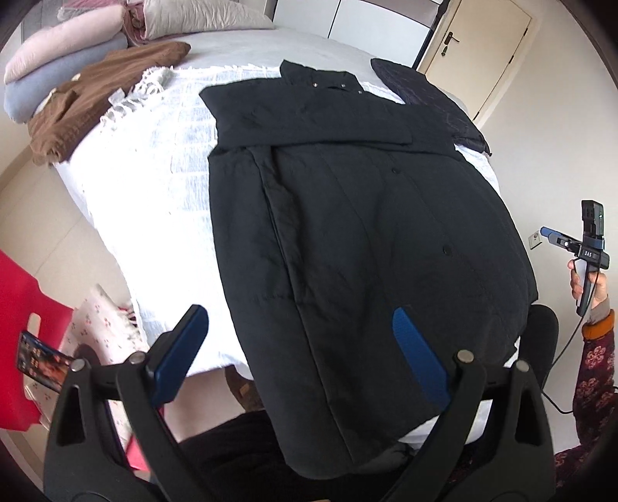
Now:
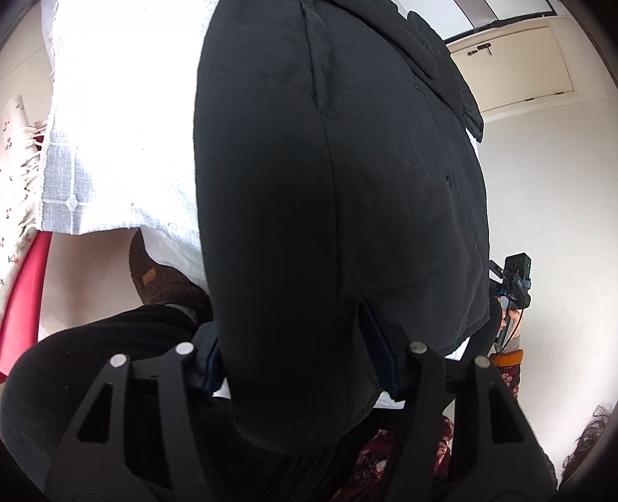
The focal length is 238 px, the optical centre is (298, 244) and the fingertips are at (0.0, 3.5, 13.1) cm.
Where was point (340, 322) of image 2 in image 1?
[328, 411]
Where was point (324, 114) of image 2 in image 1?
[300, 304]
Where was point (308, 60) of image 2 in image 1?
[282, 257]
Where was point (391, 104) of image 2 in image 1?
[364, 235]
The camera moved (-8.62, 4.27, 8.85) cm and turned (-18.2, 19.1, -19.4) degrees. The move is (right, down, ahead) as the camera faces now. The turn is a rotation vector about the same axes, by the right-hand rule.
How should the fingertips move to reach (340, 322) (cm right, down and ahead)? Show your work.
Match in image 1: (328, 411)
Lens distortion: large, but it has little effect on this depth
Corrected for the turn = (328, 411) rotated by (18.2, -19.1, 19.4) degrees = (210, 309)
Parallax in x = 210 − 340 = -130 px
Pixels from centre = 210 − 298 = -88 px
Depth = (focal length × move right − pixels from centre × move ahead) / parallax = (238 × (-8.62) − (-88) × 8.85) / (-130) = (-2051.56 − (-778.8)) / (-130) = -1272.76 / (-130) = 9.8 cm
Right of the camera ≈ 1.8 cm
Down from the camera ≈ 3.4 cm
Offset = (right, down, depth) − fingertips = (1.8, 3.4, 9.8) − (0.0, 3.5, 13.1) = (1.8, -0.1, -3.3) cm
Between the fingers? maybe
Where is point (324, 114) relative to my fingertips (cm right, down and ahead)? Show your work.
Match in image 1: (300, 304)
Lens distortion: large, but it has little effect on this depth
Corrected for the turn = (300, 304) rotated by (18.2, -19.1, 19.4) degrees = (212, 212)
Parallax in x = 212 − 324 = -112 px
Pixels from centre = 212 − 298 = -86 px
Depth = (focal length × move right − pixels from centre × move ahead) / parallax = (238 × (-8.62) − (-86) × 8.85) / (-112) = (-2051.56 − (-761.1)) / (-112) = -1290.46 / (-112) = 11.5 cm
Right of the camera ≈ 1.4 cm
Down from the camera ≈ -7.1 cm
Offset = (right, down, depth) − fingertips = (1.4, -7.1, 11.5) − (0.0, 3.5, 13.1) = (1.4, -10.6, -1.6) cm
Between the fingers? no
